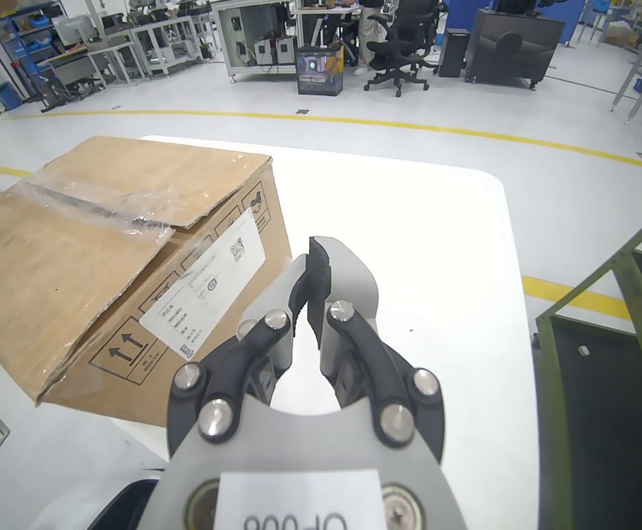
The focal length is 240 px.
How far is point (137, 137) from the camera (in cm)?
227.3
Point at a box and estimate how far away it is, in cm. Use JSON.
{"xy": [99, 234], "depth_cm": 17.3}
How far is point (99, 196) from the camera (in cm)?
20.5
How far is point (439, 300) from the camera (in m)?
0.30
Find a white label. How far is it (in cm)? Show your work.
Location: (183, 317)
Opposite edges: (163, 341), (256, 226)
Size in pixels = √((256 − 163)² + (341 − 226)²) = 148 px
Physical size ≈ 12.0 cm
Distance = focal length × physical size ÷ size in pixels = 240 × 12.0 ÷ 148 = 19.5 cm
